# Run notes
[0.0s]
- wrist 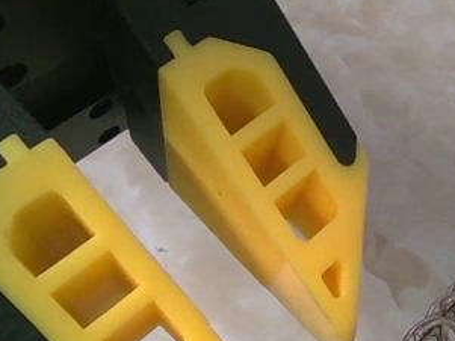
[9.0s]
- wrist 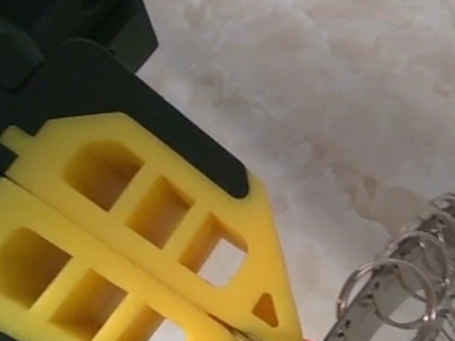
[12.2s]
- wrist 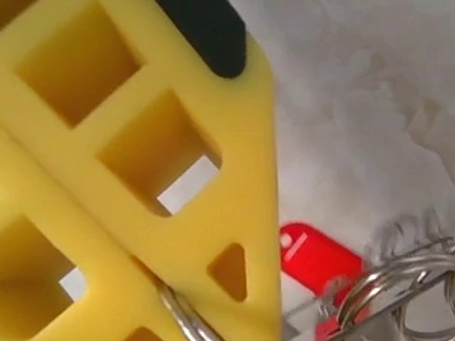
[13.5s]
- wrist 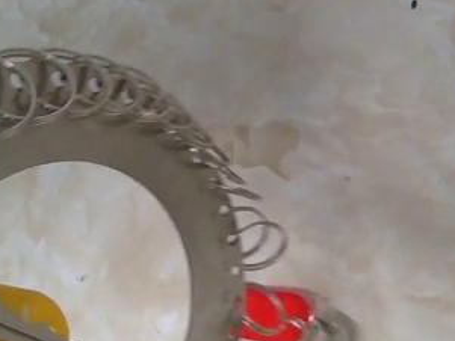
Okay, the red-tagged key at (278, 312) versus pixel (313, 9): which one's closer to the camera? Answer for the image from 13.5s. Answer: red-tagged key at (278, 312)
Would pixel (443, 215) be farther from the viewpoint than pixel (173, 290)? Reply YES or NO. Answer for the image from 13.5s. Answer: NO
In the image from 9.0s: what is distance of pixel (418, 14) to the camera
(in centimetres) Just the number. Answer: 35.5
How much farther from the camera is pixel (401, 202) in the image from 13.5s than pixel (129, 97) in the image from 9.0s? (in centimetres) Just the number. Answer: 12.9
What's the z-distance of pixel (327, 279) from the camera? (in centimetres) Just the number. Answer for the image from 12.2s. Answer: 22.6
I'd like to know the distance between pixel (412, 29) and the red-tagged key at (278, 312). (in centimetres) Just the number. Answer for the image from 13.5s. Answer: 13.7
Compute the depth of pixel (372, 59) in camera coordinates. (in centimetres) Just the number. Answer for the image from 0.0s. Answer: 39.3
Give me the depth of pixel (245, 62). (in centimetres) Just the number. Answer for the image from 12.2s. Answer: 6.4
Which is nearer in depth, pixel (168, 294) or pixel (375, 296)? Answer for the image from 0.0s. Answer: pixel (168, 294)
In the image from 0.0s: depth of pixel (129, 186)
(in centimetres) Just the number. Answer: 36.5
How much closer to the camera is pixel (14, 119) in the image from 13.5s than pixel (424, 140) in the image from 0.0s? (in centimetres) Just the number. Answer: 18.9
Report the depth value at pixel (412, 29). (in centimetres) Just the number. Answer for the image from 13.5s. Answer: 25.7
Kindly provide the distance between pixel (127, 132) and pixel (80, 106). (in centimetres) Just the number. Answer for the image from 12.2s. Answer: 1.1
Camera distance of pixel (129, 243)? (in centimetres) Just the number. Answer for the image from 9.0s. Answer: 10.4
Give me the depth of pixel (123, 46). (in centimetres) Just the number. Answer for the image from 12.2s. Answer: 6.8
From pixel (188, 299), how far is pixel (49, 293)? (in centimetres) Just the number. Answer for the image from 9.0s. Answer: 2.2
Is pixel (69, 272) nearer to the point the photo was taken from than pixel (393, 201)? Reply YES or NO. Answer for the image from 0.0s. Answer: YES
